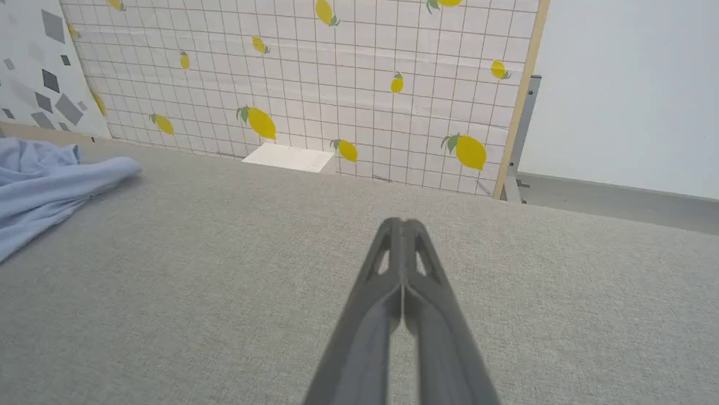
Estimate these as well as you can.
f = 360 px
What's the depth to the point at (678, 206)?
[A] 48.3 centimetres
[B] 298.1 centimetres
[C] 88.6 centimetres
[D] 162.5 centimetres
C
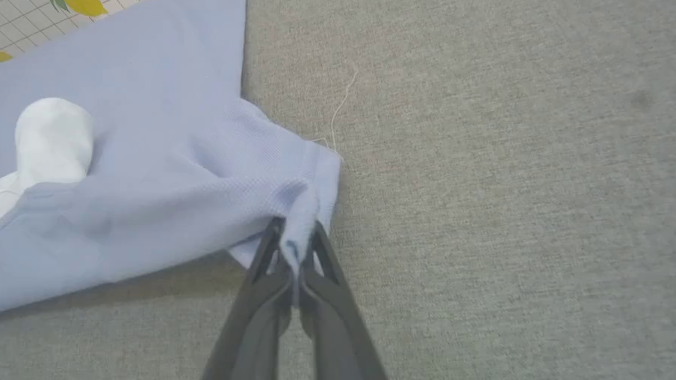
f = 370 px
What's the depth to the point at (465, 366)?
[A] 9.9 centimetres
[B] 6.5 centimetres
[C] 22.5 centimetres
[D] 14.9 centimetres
D
